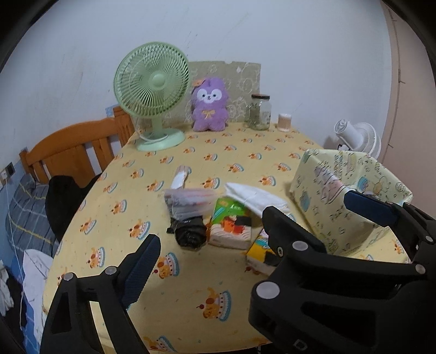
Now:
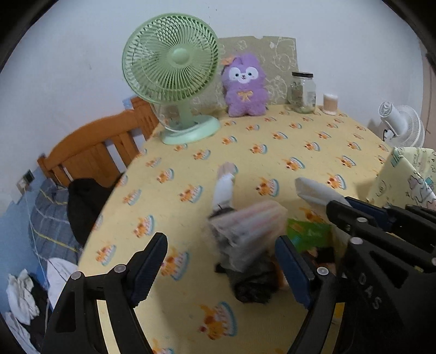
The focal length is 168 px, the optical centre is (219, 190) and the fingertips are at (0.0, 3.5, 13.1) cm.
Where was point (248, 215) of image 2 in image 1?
[187, 191]
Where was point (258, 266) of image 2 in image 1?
[193, 221]
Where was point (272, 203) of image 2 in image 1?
[210, 189]
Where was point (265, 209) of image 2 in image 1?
[201, 190]
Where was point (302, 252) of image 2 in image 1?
[224, 216]
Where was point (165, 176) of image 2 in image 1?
[137, 173]
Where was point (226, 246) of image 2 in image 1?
[171, 206]
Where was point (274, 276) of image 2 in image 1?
[204, 231]
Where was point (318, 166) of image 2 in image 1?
[255, 170]
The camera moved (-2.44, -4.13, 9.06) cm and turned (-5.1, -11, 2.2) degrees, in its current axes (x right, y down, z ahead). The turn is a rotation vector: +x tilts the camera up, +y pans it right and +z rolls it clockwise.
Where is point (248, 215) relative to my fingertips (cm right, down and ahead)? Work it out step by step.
Same point in image 1: (187, 191)
Lens distortion: small
Corrected for the turn = (187, 191) rotated by (5.1, 11, -2.2) degrees = (219, 177)
Parallax in y = 177 − 215 = -38 px
Pixels from centre = 177 − 190 = -13 px
Depth = (focal length × move down − pixels from centre × move ahead) / parallax = (168 × (-4.13) − (-13) × 9.06) / (-38) = (-693.84 − (-117.78)) / (-38) = -576.06 / (-38) = 15.2 cm
Right of the camera = (x − centre x) × depth / focal length = (248 − 219) × 15.2 / 168 = 2.6 cm
Down from the camera = (y − centre y) × depth / focal length = (215 − 190) × 15.2 / 168 = 2.3 cm
From the fingertips = (right, down, depth) − fingertips = (2.6, 2.3, 15.2) − (0.0, 3.5, 13.1) = (2.6, -1.2, 2.1) cm
Would the fingertips close on that exact spot? no
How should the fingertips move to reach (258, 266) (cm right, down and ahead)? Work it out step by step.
Same point in image 1: (193, 221)
Lens distortion: too large to triangulate
Estimated depth ≈ 12.8 cm
Right of the camera ≈ 3.2 cm
Down from the camera ≈ 6.4 cm
From the fingertips = (right, down, depth) − fingertips = (3.2, 6.4, 12.8) − (0.0, 3.5, 13.1) = (3.2, 2.9, -0.3) cm
Would the fingertips close on that exact spot? no
